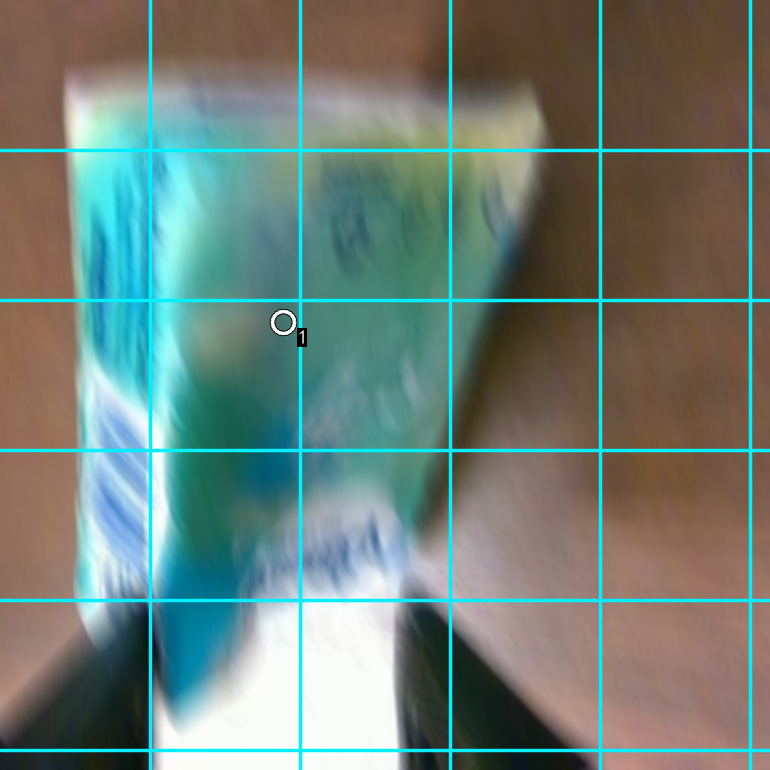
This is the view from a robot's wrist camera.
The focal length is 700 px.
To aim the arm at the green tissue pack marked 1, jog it 0.1 centimeters to the right and 4.7 centimeters up.
